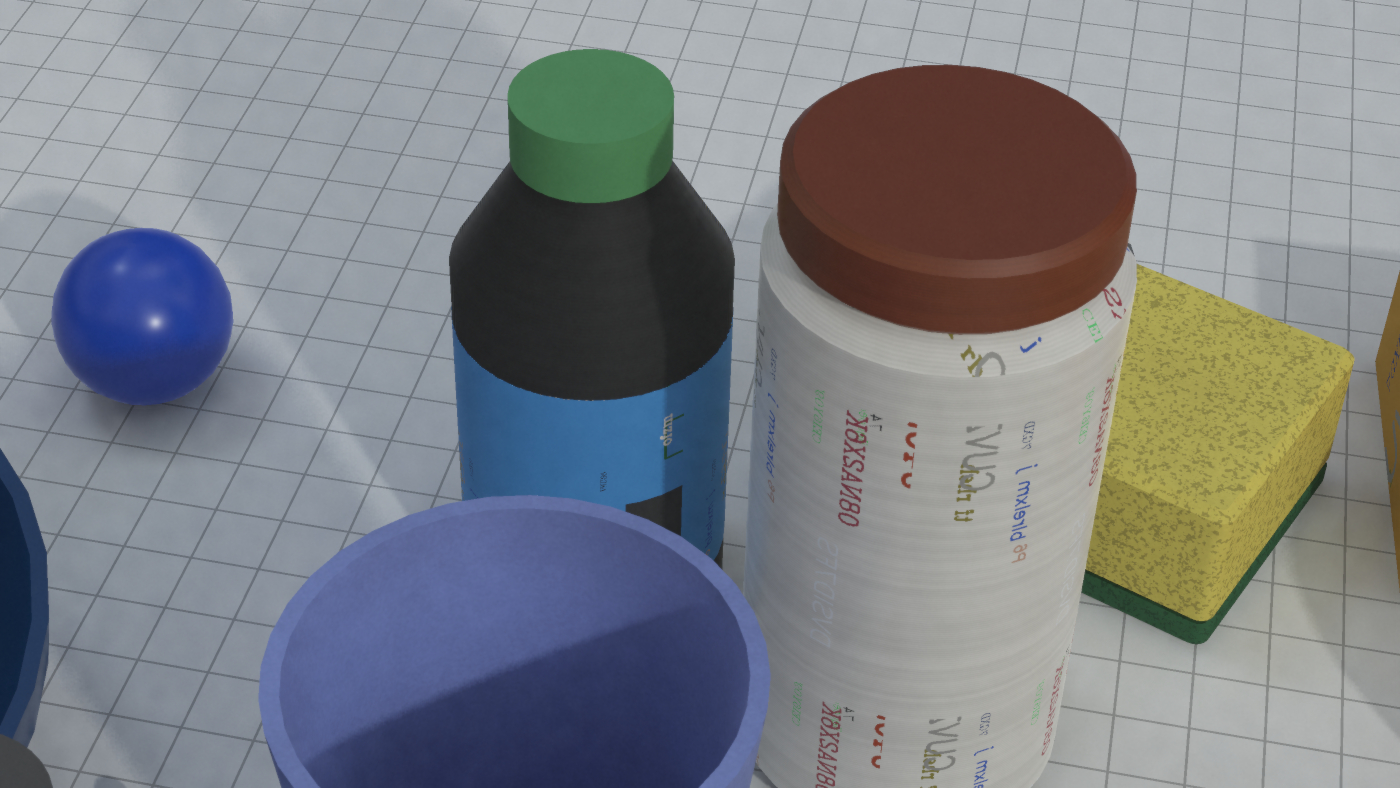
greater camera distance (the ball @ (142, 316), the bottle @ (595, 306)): the ball
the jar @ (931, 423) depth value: 39.4 centimeters
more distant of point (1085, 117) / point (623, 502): point (623, 502)
